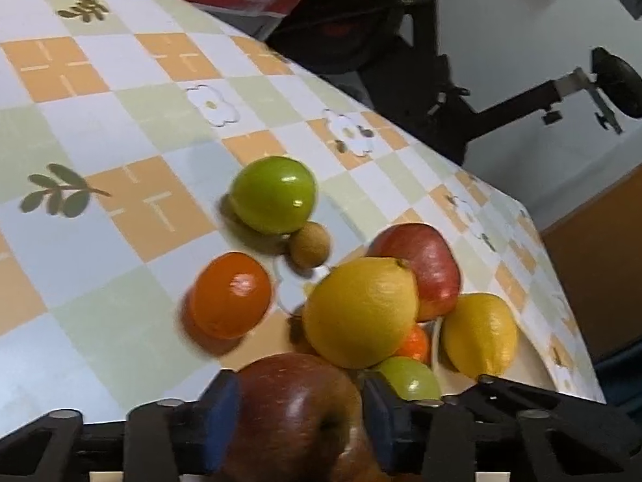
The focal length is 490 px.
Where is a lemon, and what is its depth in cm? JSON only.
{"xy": [479, 331], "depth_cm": 30.4}
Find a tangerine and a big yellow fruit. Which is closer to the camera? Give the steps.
Tangerine: pixel (230, 298), depth ≈ 21.1 cm
Big yellow fruit: pixel (360, 313), depth ≈ 23.3 cm
Comparison: 21.1 < 23.3
Closer to the camera: tangerine
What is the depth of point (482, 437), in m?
0.095
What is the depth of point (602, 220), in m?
0.838
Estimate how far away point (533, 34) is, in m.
1.241
